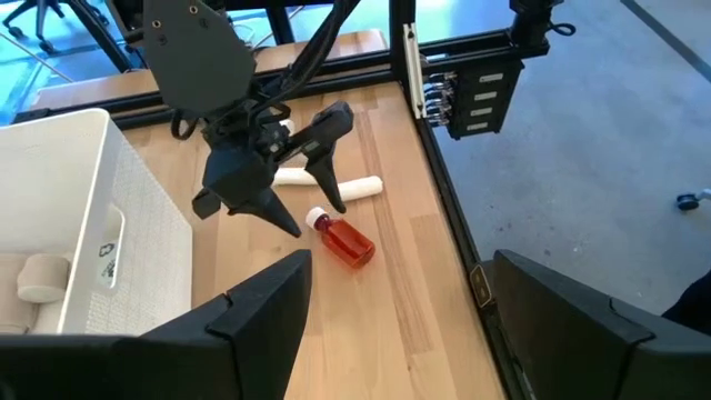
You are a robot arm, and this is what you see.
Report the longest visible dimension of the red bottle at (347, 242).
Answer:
Roughly 103 mm.
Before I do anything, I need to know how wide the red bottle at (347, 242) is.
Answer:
Roughly 43 mm.
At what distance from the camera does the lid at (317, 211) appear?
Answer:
Roughly 499 mm.
